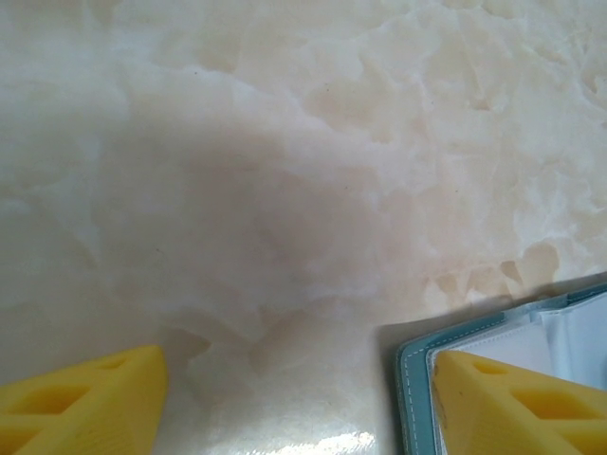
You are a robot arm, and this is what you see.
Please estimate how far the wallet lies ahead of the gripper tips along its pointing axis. 0.048 meters
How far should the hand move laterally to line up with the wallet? 0.104 meters to the right
